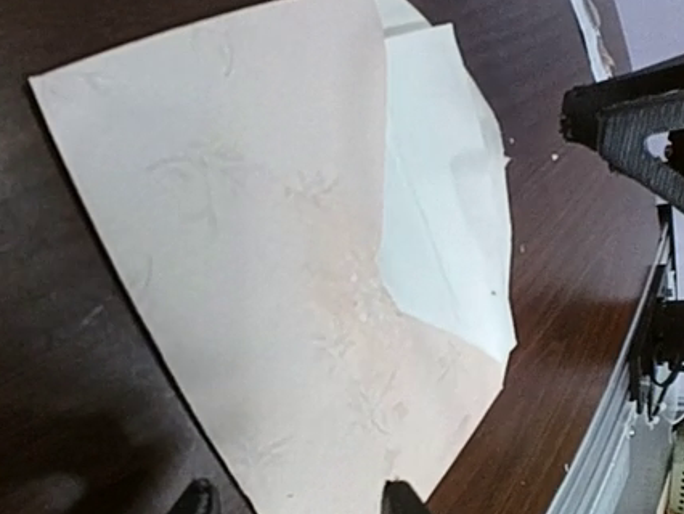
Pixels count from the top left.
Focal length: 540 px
Question: What depth would a depth sensor at the camera report for the surface at 607,103? A rough figure will do.
Answer: approx. 18 cm

Question: distance from camera to the surface at 268,132? A rough figure will do.
Answer: approx. 13 cm

Question: hey which is further back, the surface at 243,98 or the surface at 20,368
Answer: the surface at 243,98

Question: Depth to the surface at 18,15, please. A rough figure will do.
Answer: approx. 8 cm

Question: What is the depth value of the surface at 185,378? A rough figure will do.
Answer: approx. 11 cm

Question: Please report the distance between the lens and the surface at 570,326. A rough figure will do.
Answer: approx. 30 cm

Question: Measure the straight-line distance from the surface at 20,368 to the surface at 243,98. A rough figure will do.
Answer: approx. 8 cm

Question: Next, the distance between the surface at 185,378 and the surface at 18,15. A rough figure will do.
Answer: approx. 8 cm

